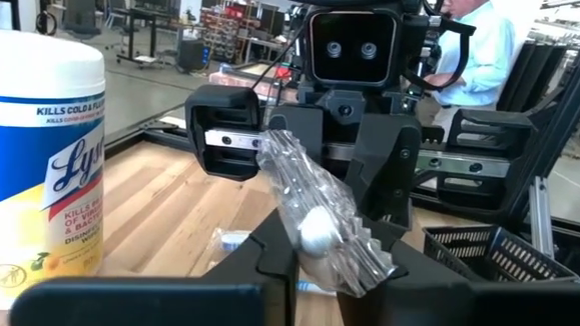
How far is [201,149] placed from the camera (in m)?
0.210

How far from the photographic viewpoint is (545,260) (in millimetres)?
428

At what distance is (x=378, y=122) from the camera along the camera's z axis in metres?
0.164

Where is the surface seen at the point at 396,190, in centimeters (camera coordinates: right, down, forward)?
(5.7, 1.5, 17.6)

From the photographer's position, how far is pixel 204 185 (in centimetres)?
52.4

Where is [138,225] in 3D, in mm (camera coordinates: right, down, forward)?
(-187, 77, 396)

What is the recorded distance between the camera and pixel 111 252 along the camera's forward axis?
1.125 ft

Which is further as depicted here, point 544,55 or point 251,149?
point 544,55

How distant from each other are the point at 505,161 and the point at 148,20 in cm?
521.0

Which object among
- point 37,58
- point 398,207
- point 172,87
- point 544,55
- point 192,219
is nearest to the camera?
point 398,207

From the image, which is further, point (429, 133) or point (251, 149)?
point (251, 149)

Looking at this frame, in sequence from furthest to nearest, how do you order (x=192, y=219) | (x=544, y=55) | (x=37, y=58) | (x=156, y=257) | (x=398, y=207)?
1. (x=544, y=55)
2. (x=192, y=219)
3. (x=156, y=257)
4. (x=37, y=58)
5. (x=398, y=207)

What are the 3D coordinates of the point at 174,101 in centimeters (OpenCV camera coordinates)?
(-136.3, -72.8, 379.6)

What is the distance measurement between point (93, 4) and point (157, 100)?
6.293 feet

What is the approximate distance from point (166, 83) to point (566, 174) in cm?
517.8

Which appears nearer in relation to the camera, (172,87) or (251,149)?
(251,149)

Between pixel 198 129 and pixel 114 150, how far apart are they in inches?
16.90

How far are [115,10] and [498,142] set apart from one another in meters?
5.389

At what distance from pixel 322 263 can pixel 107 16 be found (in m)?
5.542

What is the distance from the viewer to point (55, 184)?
0.768 ft

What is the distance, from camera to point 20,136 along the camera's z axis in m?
0.209

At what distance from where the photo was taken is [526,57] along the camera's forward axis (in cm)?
357.4

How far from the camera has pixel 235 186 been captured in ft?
1.783
